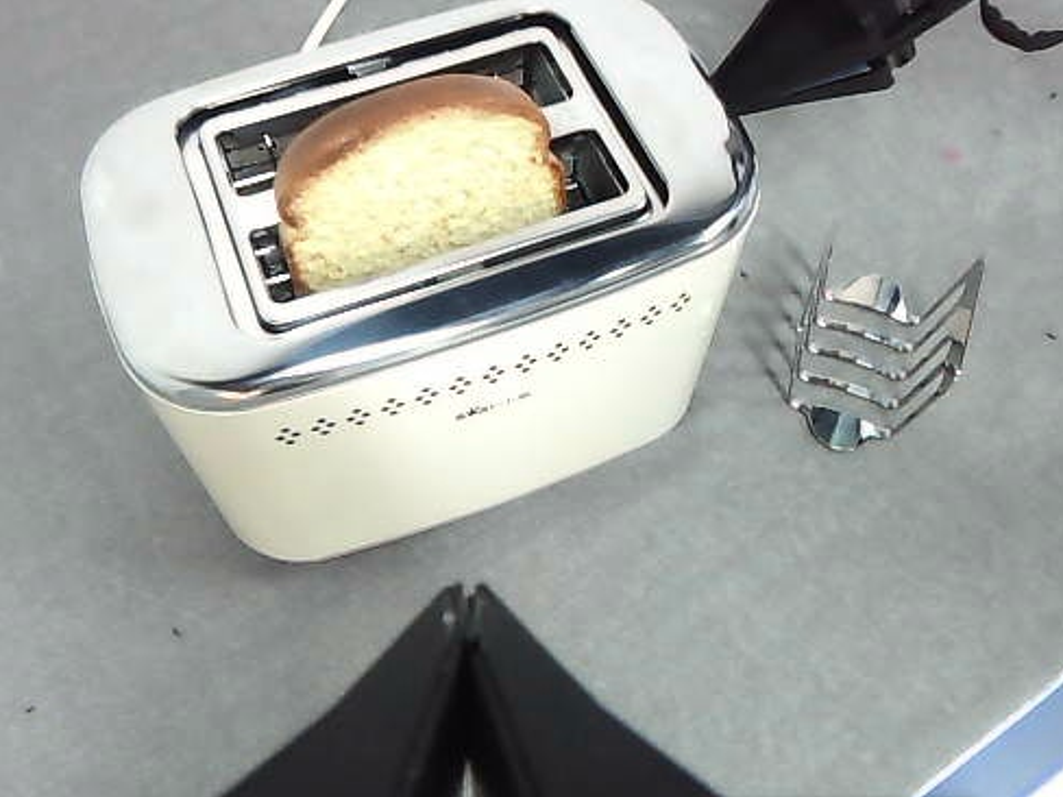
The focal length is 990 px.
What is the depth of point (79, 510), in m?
0.516
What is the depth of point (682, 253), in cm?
35.6
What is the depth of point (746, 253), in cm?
57.3
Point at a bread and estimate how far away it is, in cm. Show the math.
Position in the image: (428, 166)
Endpoints: (280, 216), (548, 125)
Size in the image = √((548 - 280)² + (216 - 125)²) = 283 px
Real size ≈ 10.3 cm
Depth = focal length · real size / size in the image = 990 · 10.3 / 283 = 36.0 cm
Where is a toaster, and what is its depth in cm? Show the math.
Position in the image: (349, 417)
Endpoints: (132, 377), (745, 138)
Size in the image = √((745 - 132)² + (377 - 138)²) = 658 px
Real size ≈ 24.1 cm
Depth = focal length · real size / size in the image = 990 · 24.1 / 658 = 36.3 cm
